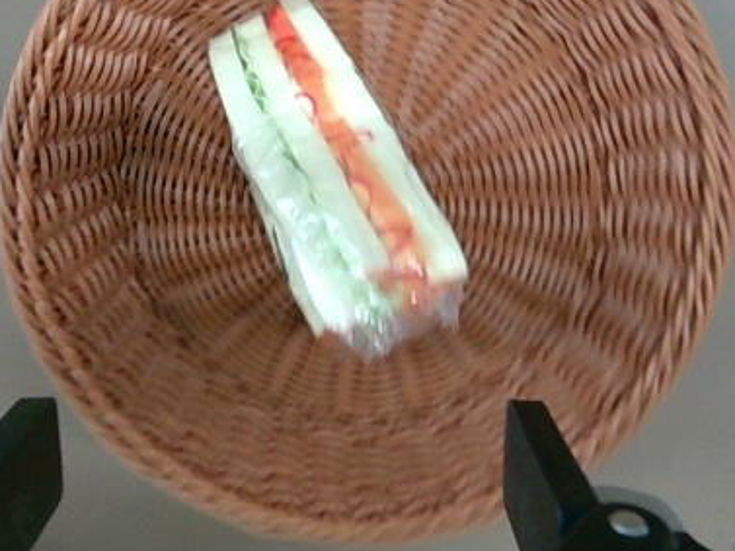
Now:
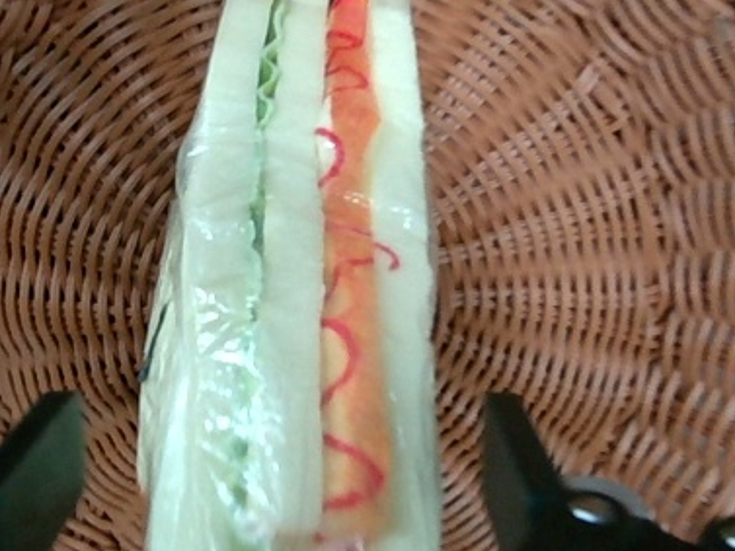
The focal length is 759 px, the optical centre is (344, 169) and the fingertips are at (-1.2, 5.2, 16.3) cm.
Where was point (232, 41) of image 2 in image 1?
[226, 81]
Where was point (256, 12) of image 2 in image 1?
[229, 57]
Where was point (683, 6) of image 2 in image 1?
out of view
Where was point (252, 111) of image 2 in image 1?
[257, 108]
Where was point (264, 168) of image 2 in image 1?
[278, 130]
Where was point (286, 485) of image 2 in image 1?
[364, 253]
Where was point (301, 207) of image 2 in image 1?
[307, 136]
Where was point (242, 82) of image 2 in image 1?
[243, 98]
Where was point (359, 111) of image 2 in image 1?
[311, 73]
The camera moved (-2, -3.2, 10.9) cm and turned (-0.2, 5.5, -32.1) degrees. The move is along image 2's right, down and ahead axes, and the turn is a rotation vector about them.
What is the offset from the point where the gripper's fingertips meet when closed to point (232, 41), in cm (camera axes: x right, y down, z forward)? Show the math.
Match in image 1: (226, 81)
Lens distortion: small
Corrected for the turn = (226, 81) rotated by (0.2, -5.5, 32.1) degrees = (221, 7)
Disparity in y = 7 - 41 = -34 px
Pixels from centre = 7 - 169 = -162 px
Depth = (focal length * move down - pixels from centre * move ahead) / disparity = (759 * (-3.2) - (-162) * 10.9) / (-34) = (-2428.8 - (-1765.8)) / (-34) = -663 / (-34) = 19.5 cm
Right of the camera = (x - centre x) * depth / focal length = (232 - 344) * 19.5 / 759 = -2.9 cm
Down from the camera = (y - centre y) * depth / focal length = (41 - 169) * 19.5 / 759 = -3.3 cm
Offset = (right, down, depth) - fingertips = (-2.9, -3.3, 19.5) - (-1.2, 5.2, 16.3) = (-1.7, -8.5, 3.2) cm
Would the fingertips close on that exact spot? no
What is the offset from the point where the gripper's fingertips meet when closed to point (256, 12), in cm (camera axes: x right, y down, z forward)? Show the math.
Match in image 1: (229, 57)
Lens distortion: small
Corrected for the turn = (229, 57) rotated by (0.2, -5.5, 32.1) degrees = (237, -12)
Disparity in y = -12 - 12 = -24 px
Pixels from centre = -12 - 169 = -181 px
Depth = (focal length * move down - pixels from centre * move ahead) / disparity = (759 * (-3.2) - (-181) * 10.9) / (-24) = (-2428.8 - (-1972.9)) / (-24) = -455.9 / (-24) = 19.0 cm
Right of the camera = (x - centre x) * depth / focal length = (256 - 344) * 19.0 / 759 = -2.2 cm
Down from the camera = (y - centre y) * depth / focal length = (12 - 169) * 19.0 / 759 = -3.9 cm
Offset = (right, down, depth) - fingertips = (-2.2, -3.9, 19.0) - (-1.2, 5.2, 16.3) = (-1.0, -9.1, 2.7) cm
Would the fingertips close on that exact spot? no
